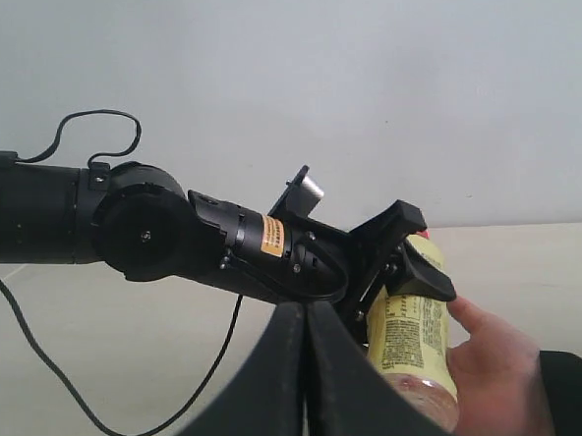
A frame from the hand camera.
Q1. What's the camera depth reading for the surface at x=80, y=300? (in cm) Answer in JSON.
A1. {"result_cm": 73}

Q2. In this image, is the surface at x=172, y=245 over 14 cm away from the camera? Answer in JSON.
A2. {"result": true}

Q3. please estimate depth for the surface at x=581, y=430
(in cm) Answer in JSON.
A3. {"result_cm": 25}

